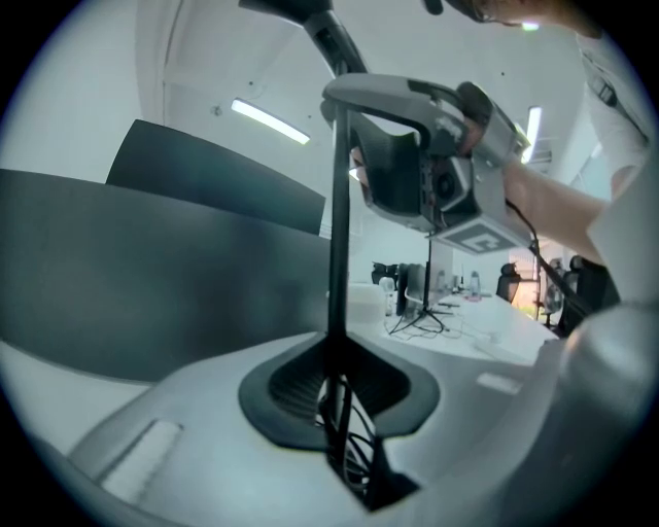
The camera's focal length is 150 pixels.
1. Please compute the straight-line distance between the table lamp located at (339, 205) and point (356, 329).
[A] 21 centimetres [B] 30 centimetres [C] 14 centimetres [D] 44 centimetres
[C]
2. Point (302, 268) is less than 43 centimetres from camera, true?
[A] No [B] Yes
[B]
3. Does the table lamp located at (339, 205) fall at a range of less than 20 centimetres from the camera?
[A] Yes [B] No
[A]
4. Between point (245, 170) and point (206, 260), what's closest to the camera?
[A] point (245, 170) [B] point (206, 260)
[B]
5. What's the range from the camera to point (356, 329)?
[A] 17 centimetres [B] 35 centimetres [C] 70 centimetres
[A]
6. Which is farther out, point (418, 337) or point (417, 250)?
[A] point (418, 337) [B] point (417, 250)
[B]
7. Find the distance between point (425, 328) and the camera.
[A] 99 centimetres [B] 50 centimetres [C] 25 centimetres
[B]
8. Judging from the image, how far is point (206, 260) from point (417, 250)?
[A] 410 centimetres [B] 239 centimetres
[A]
